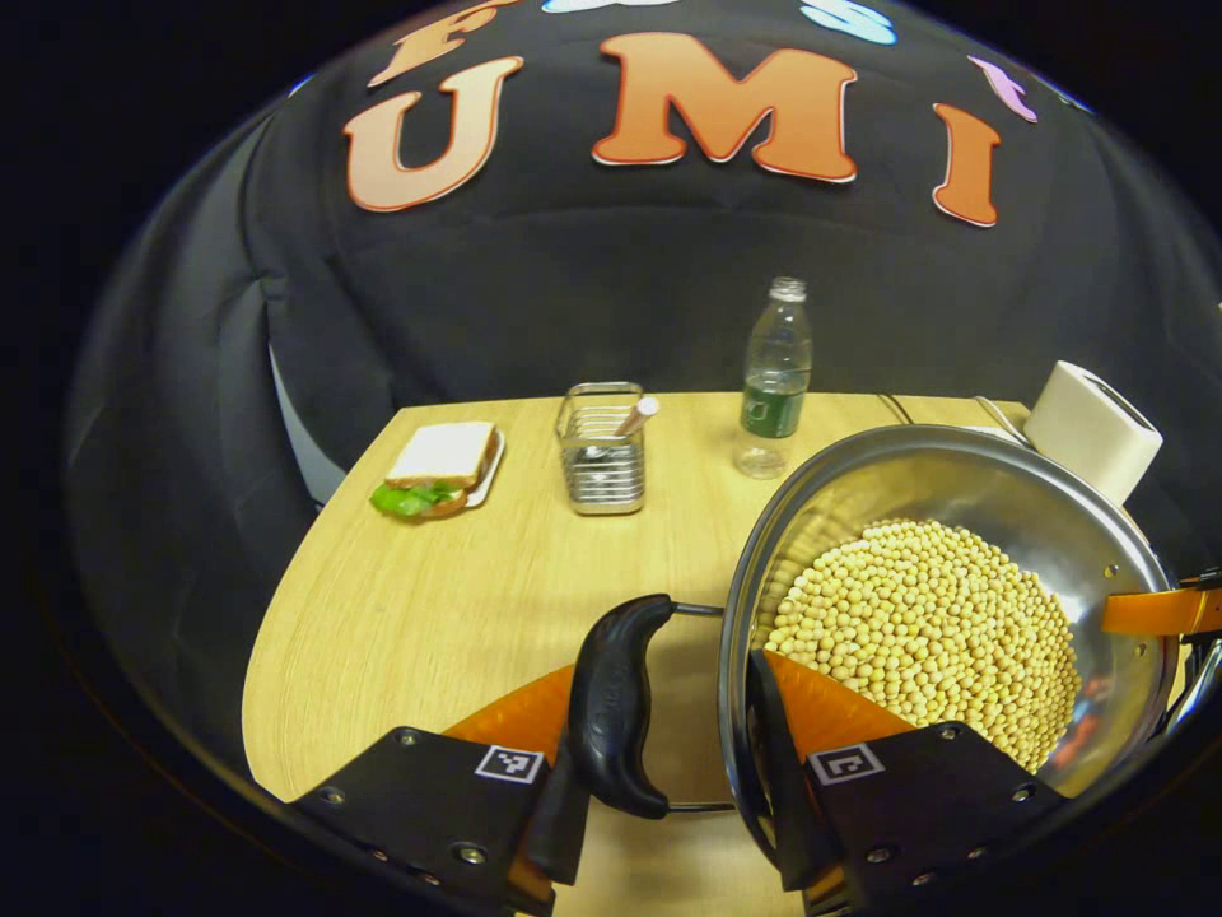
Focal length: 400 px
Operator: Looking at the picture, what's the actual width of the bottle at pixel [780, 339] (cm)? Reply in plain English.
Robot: roughly 6.0 cm
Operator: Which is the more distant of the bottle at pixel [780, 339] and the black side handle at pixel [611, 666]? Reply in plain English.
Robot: the bottle
